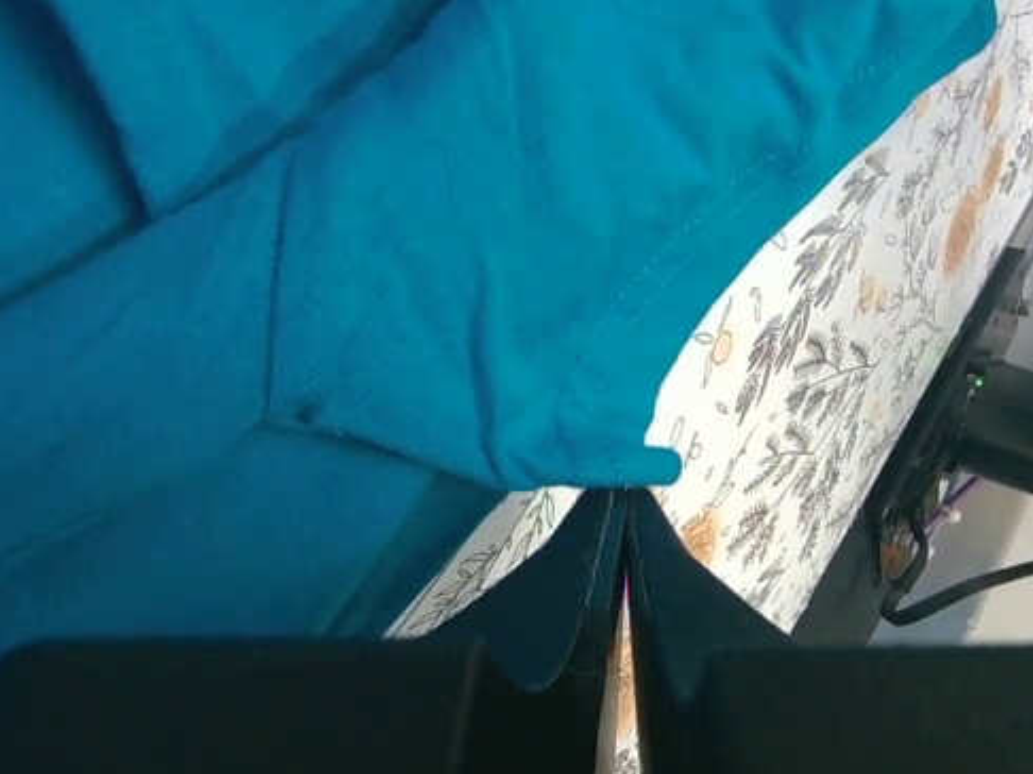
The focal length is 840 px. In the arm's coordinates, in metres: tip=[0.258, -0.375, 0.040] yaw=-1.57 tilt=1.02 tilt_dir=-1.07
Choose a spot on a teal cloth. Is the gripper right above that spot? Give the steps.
Teal cloth: at (498, 135)
Where the gripper would land: (619, 497)
Gap right in the image ≈ -0.024 m
Gap up in the image ≈ 0.065 m
Image right, in the arm's axes = (cos(yaw), sin(yaw)) = (cos(-1.57), sin(-1.57)) = (0.001, -1.000)
Image up, in the arm's axes = (-sin(yaw), cos(yaw)) = (1.000, 0.001)
Move = gap right × image right + gap up × image up = -0.024 × (0.001, -1.000) + 0.065 × (1.000, 0.001) = (0.065, 0.024) m
New position = tip + move = (0.258, -0.375) + (0.065, 0.024) = (0.323, -0.351) m
Distance to move = √(0.065² + 0.024²) = 0.069 m
Lined up (within 0.02 m)? 0.069 ≥ 0.02, so no
